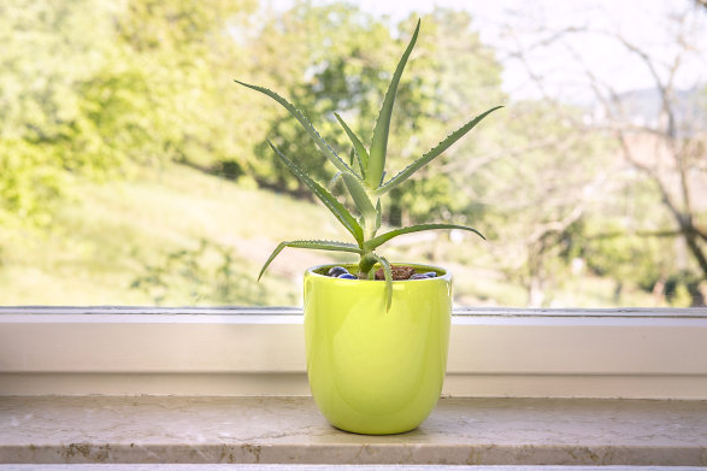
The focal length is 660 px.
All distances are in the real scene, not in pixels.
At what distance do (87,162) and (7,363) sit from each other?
0.45 metres

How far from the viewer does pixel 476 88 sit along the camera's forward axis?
1.06m

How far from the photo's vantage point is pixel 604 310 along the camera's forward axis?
0.89 m

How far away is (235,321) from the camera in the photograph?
2.71 ft

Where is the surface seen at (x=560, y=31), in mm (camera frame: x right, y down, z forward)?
(325, -320, 1039)

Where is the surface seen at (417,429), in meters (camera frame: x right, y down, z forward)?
(0.07, 0.21, 0.72)

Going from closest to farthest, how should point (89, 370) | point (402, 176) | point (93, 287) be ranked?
1. point (402, 176)
2. point (89, 370)
3. point (93, 287)

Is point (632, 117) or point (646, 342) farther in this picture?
point (632, 117)

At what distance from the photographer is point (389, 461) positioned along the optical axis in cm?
67

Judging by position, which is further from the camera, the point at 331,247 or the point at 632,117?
the point at 632,117

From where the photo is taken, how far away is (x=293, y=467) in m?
0.67

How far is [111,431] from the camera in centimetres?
70

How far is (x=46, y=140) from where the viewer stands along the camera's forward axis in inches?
44.1

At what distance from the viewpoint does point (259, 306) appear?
2.97 feet

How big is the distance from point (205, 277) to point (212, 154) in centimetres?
20

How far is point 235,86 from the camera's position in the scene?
3.50 ft

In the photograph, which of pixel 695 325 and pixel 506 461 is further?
pixel 695 325

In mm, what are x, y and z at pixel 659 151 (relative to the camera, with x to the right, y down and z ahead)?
(504, -139, 1090)

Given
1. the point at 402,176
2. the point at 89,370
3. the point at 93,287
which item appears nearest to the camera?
the point at 402,176

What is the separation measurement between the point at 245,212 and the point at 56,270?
1.05 ft

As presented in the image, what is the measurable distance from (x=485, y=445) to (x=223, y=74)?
2.37 ft

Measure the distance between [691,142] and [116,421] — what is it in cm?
95

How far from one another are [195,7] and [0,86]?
0.34 m
